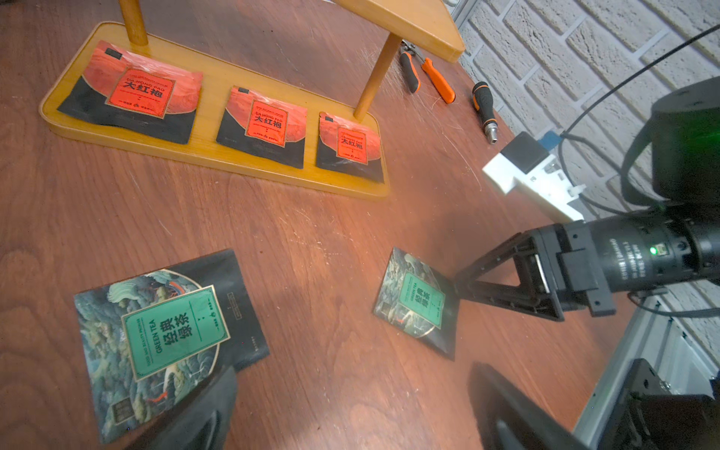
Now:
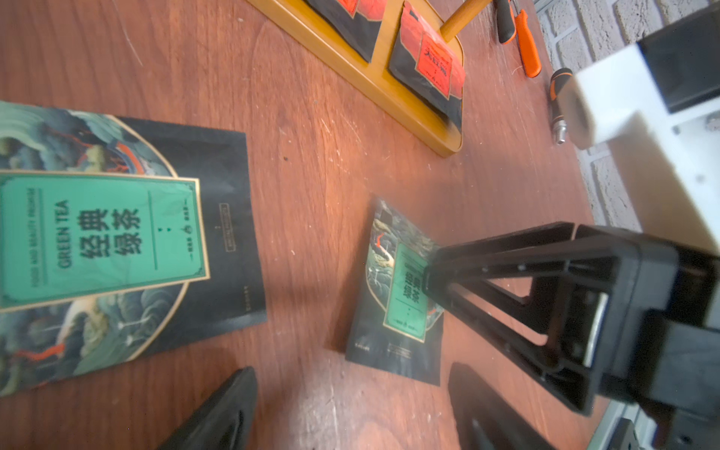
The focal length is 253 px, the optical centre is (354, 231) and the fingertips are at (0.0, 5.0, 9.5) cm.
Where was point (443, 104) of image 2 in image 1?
[364, 169]
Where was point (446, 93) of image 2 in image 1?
[364, 161]
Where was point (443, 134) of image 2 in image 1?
[371, 189]
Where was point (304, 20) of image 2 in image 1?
[253, 165]
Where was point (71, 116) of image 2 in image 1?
[146, 277]
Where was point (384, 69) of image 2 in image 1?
[314, 166]
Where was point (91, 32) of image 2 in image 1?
[144, 229]
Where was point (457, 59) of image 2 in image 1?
[371, 130]
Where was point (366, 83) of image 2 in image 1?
[304, 182]
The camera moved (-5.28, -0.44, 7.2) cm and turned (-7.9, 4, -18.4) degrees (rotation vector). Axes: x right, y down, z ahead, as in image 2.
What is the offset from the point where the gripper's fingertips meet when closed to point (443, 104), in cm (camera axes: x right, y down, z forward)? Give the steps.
Same point in image 1: (364, 169)
Lens distortion: small
Without the rotation = (364, 169) rotated by (7.9, -4, 18.4) degrees = (372, 135)
Disparity in x = 372 - 443 = -71 px
Pixels from centre = 372 - 354 = 18 px
Depth = (focal length · move right - pixels from centre · move ahead) / disparity = (253 · (-5.28) - 18 · 7.2) / (-71) = (-1335.84 - 129.6) / (-71) = -1465.44 / (-71) = 20.6 cm
Right of the camera ≈ 7.3 cm
Down from the camera ≈ -9.8 cm
From the fingertips = (right, down, depth) - fingertips = (7.3, -9.8, 20.6) - (0.0, 5.0, 9.5) = (7.3, -14.8, 11.1) cm
Between the fingers? no
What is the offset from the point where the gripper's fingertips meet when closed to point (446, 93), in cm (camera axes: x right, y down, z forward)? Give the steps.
Same point in image 1: (364, 161)
Lens distortion: small
Without the rotation = (364, 161) rotated by (7.9, -4, 18.4) degrees = (375, 127)
Disparity in x = 375 - 446 = -71 px
Pixels from centre = 375 - 354 = 21 px
Depth = (focal length · move right - pixels from centre · move ahead) / disparity = (253 · (-5.28) - 21 · 7.2) / (-71) = (-1335.84 - 151.2) / (-71) = -1487.04 / (-71) = 20.9 cm
Right of the camera ≈ 7.7 cm
Down from the camera ≈ -10.7 cm
From the fingertips = (right, down, depth) - fingertips = (7.7, -10.7, 20.9) - (0.0, 5.0, 9.5) = (7.7, -15.7, 11.4) cm
Between the fingers? no
